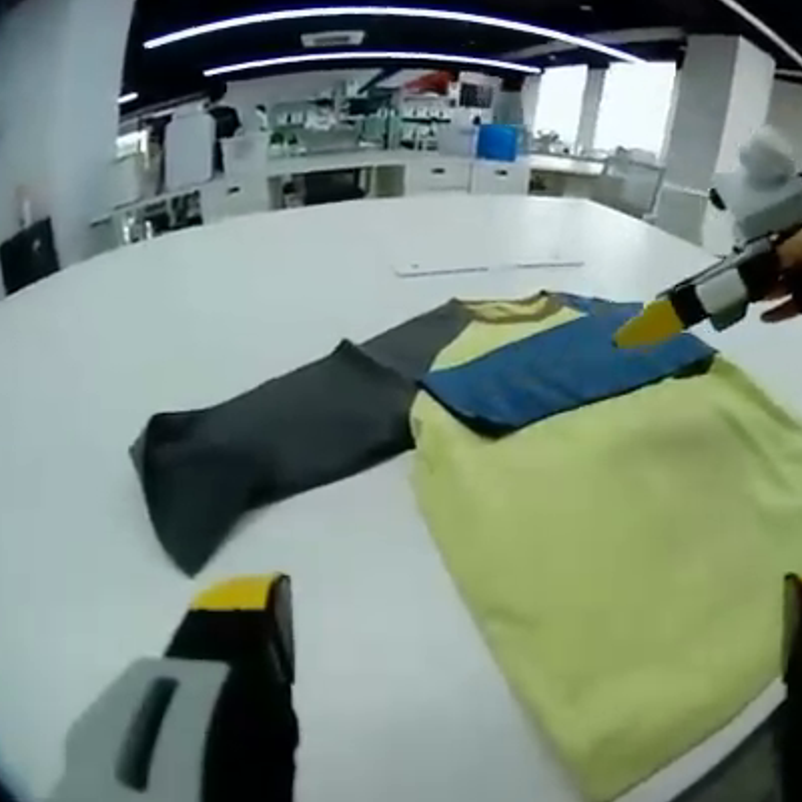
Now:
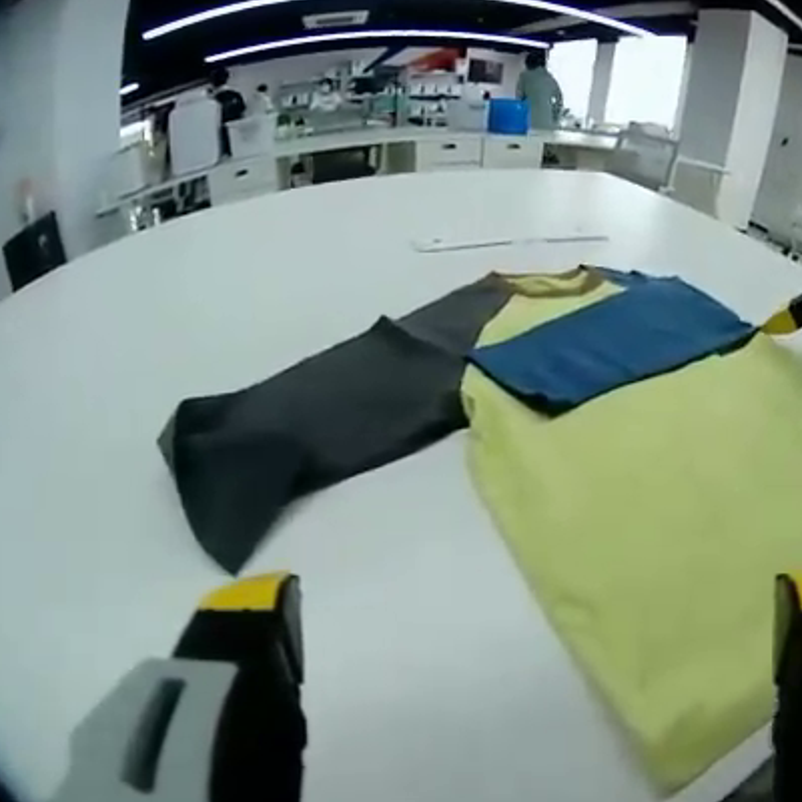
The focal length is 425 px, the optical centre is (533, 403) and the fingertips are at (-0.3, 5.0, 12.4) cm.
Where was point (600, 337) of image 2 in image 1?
[552, 362]
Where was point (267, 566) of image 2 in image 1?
[222, 571]
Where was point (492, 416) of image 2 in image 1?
[437, 438]
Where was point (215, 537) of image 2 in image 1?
[177, 544]
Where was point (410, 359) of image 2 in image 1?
[367, 382]
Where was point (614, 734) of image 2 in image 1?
[542, 748]
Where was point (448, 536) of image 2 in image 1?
[389, 549]
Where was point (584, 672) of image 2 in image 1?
[513, 686]
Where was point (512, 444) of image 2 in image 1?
[454, 465]
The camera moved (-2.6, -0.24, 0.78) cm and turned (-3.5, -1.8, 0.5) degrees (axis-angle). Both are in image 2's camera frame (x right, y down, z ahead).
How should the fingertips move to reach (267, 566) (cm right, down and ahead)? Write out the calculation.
Same point in image 1: (222, 571)
Lens distortion: too large to triangulate
Depth by eye ≈ 17.4 cm
Right of the camera ≈ -13.6 cm
Down from the camera ≈ 8.4 cm
From the fingertips = (right, down, depth) - fingertips = (-13.6, 8.4, 17.4) - (-0.3, 5.0, 12.4) = (-13.3, 3.4, 5.0) cm
Between the fingers? no
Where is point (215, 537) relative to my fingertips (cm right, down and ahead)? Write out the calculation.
Same point in image 1: (177, 544)
Lens distortion: too large to triangulate
Depth by eye ≈ 17.3 cm
Right of the camera ≈ -17.2 cm
Down from the camera ≈ 7.3 cm
From the fingertips = (right, down, depth) - fingertips = (-17.2, 7.3, 17.3) - (-0.3, 5.0, 12.4) = (-16.9, 2.3, 4.9) cm
Between the fingers? no
